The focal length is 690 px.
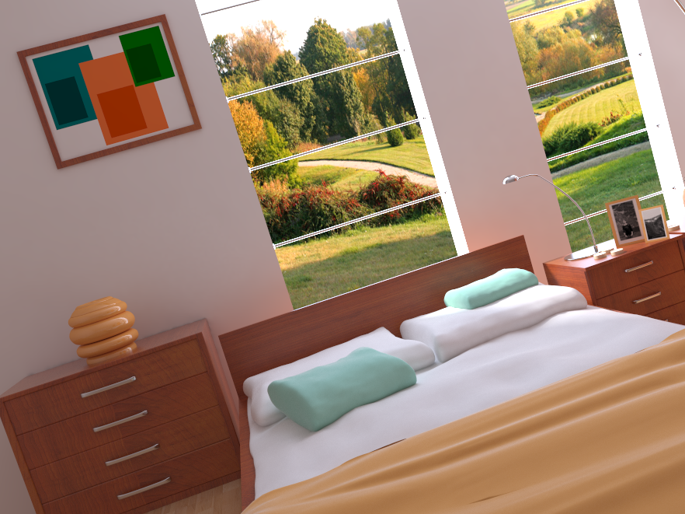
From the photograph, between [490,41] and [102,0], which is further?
[490,41]

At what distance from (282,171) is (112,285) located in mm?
2368

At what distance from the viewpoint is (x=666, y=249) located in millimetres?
2734

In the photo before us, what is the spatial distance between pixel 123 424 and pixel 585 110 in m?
4.12

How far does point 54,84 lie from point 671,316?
2.76m

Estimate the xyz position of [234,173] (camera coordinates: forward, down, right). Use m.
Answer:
(3.14, -0.38, -0.49)

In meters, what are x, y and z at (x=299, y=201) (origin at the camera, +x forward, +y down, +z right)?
(5.28, -0.43, -0.33)

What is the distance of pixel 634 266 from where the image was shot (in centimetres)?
272

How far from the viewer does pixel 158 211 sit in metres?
3.10

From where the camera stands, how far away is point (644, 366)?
173cm

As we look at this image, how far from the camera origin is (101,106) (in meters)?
3.04

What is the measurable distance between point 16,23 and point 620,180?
4.24m

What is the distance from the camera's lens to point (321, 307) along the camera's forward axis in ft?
9.77

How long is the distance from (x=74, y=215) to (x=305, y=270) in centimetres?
245

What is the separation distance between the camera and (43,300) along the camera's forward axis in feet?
9.97

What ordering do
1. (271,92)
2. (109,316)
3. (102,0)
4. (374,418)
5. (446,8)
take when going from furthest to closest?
(271,92) → (446,8) → (102,0) → (109,316) → (374,418)

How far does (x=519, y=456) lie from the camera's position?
146cm

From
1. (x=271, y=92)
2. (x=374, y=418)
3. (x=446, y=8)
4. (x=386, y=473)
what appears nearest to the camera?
(x=386, y=473)

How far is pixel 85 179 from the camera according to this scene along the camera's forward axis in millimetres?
3043

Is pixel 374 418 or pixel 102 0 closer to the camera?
pixel 374 418

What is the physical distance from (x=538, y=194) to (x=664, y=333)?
58.3 inches

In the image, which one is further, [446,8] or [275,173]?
[275,173]

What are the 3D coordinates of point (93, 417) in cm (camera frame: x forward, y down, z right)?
(270, 63, -97)
